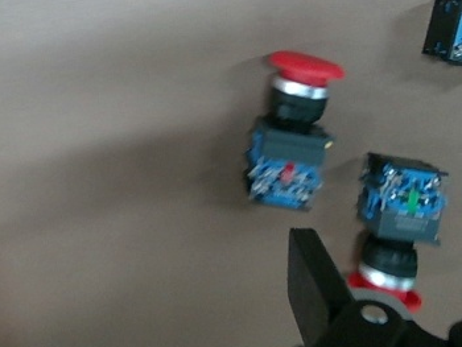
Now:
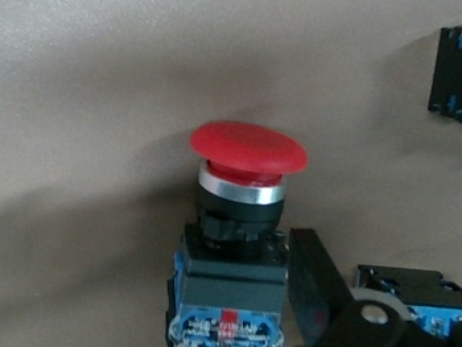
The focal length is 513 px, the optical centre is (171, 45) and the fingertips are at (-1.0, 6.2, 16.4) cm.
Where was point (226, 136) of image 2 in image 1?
[291, 58]
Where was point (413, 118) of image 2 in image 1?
[412, 57]
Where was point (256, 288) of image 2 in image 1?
[307, 150]
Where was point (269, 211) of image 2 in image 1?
[319, 104]
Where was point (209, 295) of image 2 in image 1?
[279, 152]
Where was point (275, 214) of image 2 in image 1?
[322, 106]
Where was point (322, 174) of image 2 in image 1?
[348, 92]
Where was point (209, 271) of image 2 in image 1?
[279, 138]
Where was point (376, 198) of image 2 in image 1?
[384, 109]
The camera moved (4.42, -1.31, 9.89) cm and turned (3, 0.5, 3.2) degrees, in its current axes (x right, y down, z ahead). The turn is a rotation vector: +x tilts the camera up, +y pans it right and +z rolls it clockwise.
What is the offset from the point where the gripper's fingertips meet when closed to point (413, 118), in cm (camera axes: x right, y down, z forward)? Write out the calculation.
In image 1: (412, 57)
Lens distortion: small
Without the rotation = (412, 57) rotated by (-3, -0.5, -3.2) degrees = (408, 70)
Shift in y = 70 - 118 = -48 px
Pixels from centre = 70 - 45 = 25 px
Depth = (focal length × move down - pixels from centre × move ahead) / shift = (513 × (-1.31) - 25 × 9.89) / (-48) = (-672.03 - 247.25) / (-48) = -919.28 / (-48) = 19.2 cm
Right of the camera = (x - centre x) × depth / focal length = (413 - 171) × 19.2 / 513 = 9.1 cm
Down from the camera = (y - centre y) × depth / focal length = (118 - 45) × 19.2 / 513 = 2.7 cm
From the fingertips = (right, down, depth) - fingertips = (9.1, 2.7, 19.2) - (-1.0, 6.2, 16.4) = (10.1, -3.5, 2.8) cm
Would the fingertips close on that exact spot? no
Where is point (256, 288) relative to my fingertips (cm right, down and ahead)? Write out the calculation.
In image 1: (307, 150)
Lens distortion: small
Without the rotation = (307, 150) rotated by (-3, -0.5, -3.2) degrees = (310, 170)
Shift in y = 170 - 288 = -118 px
Pixels from centre = 170 - 45 = 125 px
Depth = (focal length × move down - pixels from centre × move ahead) / shift = (513 × (-1.31) - 125 × 9.89) / (-118) = (-672.03 - 1236.25) / (-118) = -1908.28 / (-118) = 16.2 cm
Right of the camera = (x - centre x) × depth / focal length = (256 - 171) × 16.2 / 513 = 2.7 cm
Down from the camera = (y - centre y) × depth / focal length = (288 - 45) × 16.2 / 513 = 7.7 cm
From the fingertips = (right, down, depth) - fingertips = (2.7, 7.7, 16.2) - (-1.0, 6.2, 16.4) = (3.7, 1.5, -0.2) cm
Would the fingertips close on that exact spot? maybe
